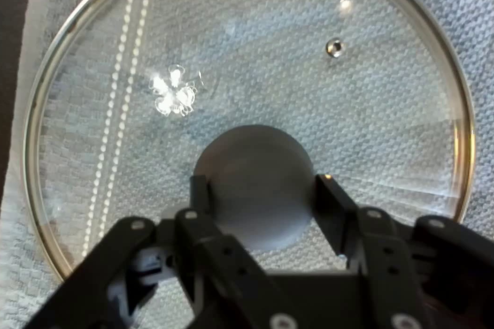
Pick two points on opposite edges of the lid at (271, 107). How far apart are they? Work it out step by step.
Physical span ≈ 26.6 cm
Edge pixels: (25, 143), (463, 80)
Apparent span = √((463 − 25)² + (143 − 80)²) = 443 px
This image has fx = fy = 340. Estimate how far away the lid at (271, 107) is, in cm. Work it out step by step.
Depth = focal length × physical span / apparent span = 340 × 26.6 / 443 = 20.4 cm
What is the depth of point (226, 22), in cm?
20.5
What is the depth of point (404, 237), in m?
0.120
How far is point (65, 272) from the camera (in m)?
0.229
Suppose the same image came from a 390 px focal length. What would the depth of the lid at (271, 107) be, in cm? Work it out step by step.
Depth = focal length × physical span / apparent span = 390 × 26.6 / 443 = 23.4 cm
